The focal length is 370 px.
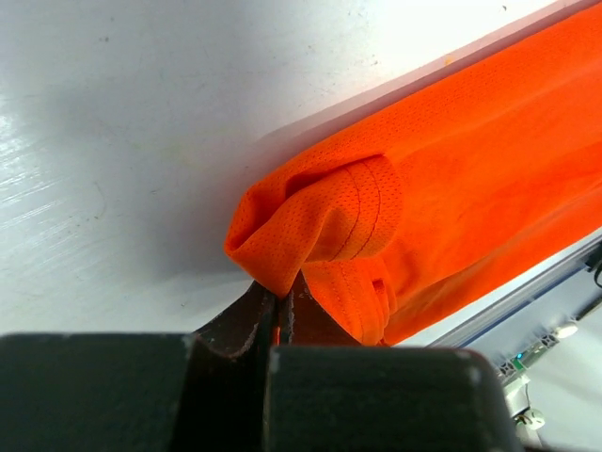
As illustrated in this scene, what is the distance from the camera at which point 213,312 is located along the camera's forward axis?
0.15 meters

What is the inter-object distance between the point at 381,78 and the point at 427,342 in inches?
12.05

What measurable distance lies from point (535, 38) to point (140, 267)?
0.497ft

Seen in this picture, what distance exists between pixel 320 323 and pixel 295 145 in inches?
2.13

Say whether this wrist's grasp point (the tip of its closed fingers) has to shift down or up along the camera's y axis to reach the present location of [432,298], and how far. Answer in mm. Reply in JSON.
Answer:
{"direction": "down", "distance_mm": 28}

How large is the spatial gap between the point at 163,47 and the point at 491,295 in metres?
0.36

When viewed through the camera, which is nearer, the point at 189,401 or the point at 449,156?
the point at 189,401

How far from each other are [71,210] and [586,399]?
174.3cm

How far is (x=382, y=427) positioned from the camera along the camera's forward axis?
29mm

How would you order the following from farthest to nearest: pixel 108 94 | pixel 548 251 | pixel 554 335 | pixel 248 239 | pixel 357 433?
pixel 554 335 → pixel 548 251 → pixel 248 239 → pixel 108 94 → pixel 357 433

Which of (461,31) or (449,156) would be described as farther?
(449,156)

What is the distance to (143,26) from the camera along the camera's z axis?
7.2 centimetres

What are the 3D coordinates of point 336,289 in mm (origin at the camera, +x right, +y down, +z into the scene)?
(16, 27, 162)

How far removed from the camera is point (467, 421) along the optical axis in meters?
0.03

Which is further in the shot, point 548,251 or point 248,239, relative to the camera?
point 548,251

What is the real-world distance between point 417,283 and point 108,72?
17.3cm

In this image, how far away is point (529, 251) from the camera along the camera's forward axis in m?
0.27

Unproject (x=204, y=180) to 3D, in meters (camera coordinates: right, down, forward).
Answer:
(-0.027, -0.014, 0.105)

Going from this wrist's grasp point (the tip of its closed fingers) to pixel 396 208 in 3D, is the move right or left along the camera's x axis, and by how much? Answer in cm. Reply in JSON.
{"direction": "right", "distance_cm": 3.7}

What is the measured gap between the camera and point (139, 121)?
8.5cm

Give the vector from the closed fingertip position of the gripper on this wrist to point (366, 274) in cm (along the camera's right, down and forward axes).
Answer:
(3.6, 0.3, 1.8)

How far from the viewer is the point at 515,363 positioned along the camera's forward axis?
90.7cm

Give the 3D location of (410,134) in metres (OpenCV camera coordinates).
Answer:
(0.036, -0.031, 0.119)

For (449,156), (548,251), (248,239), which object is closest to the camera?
(248,239)

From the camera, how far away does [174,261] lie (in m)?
0.12

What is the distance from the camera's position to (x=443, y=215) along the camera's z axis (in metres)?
0.17

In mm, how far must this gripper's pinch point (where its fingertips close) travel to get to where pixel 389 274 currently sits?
63
